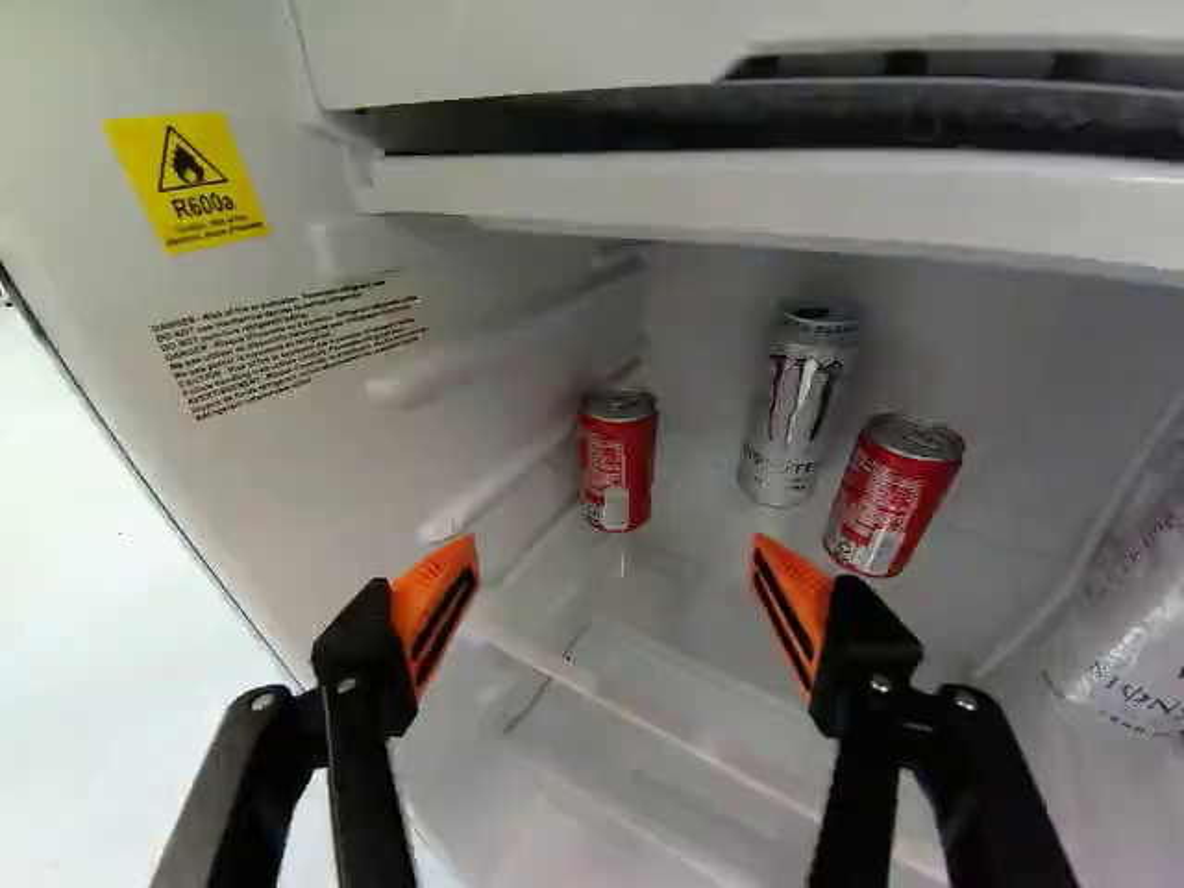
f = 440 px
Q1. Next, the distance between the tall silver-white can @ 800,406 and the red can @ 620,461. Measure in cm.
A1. My estimate is 13.2 cm.

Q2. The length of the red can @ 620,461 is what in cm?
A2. Probably 10.8 cm.

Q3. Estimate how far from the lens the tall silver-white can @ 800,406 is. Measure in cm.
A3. Around 31.0 cm.

